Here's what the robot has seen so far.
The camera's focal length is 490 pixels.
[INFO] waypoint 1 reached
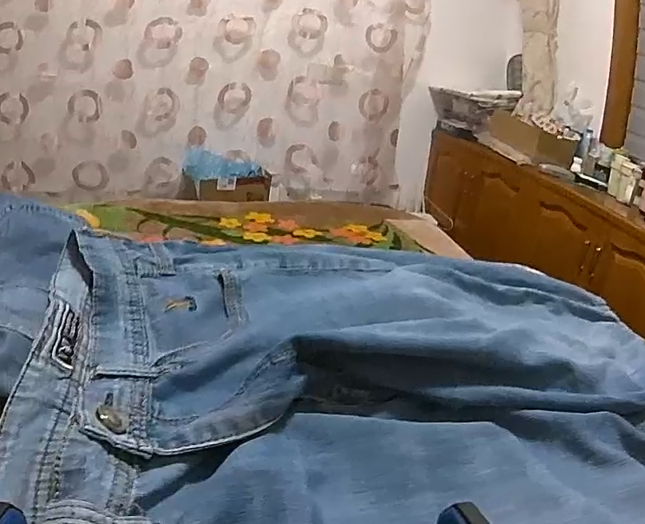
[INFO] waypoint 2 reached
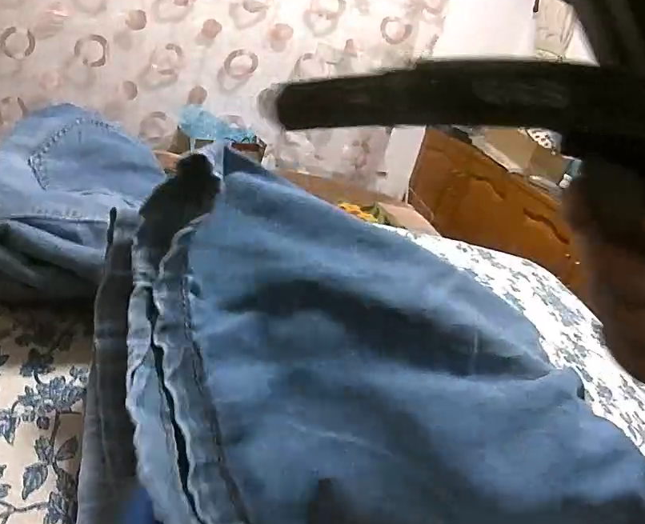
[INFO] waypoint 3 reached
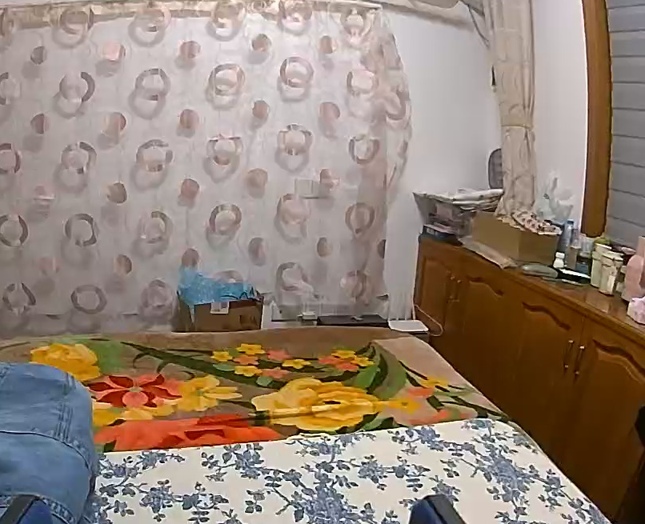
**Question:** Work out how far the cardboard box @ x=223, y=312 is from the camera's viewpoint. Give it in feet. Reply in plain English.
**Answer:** 6.3 feet, roughly.

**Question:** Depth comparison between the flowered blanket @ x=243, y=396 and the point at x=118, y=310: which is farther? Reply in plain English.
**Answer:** It would be the point at x=118, y=310.

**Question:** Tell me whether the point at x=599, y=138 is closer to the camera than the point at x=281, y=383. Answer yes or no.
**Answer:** No

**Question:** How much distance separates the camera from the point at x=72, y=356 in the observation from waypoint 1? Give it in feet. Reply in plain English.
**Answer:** That's 0.8 feet.

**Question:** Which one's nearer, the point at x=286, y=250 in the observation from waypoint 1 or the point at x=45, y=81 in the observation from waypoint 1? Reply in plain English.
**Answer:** It's the point at x=286, y=250 in the observation from waypoint 1.

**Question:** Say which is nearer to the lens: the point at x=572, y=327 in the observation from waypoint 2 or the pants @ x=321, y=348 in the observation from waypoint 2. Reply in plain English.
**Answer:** the pants @ x=321, y=348 in the observation from waypoint 2

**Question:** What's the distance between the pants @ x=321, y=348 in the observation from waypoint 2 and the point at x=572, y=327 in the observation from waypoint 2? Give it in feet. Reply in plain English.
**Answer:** My estimate is 1.4 feet.

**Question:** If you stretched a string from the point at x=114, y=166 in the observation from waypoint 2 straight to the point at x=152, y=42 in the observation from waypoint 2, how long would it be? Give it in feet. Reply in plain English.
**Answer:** I'd say 5.6 feet.

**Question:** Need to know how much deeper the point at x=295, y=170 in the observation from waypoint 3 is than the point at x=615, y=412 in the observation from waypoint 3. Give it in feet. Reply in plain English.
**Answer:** I'd say 2.9 feet.

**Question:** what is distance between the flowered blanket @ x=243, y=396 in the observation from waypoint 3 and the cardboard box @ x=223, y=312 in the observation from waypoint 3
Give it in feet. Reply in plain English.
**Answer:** Close to 2.6 feet.

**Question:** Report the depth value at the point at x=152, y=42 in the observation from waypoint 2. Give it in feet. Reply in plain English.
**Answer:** It's 5.9 feet away.

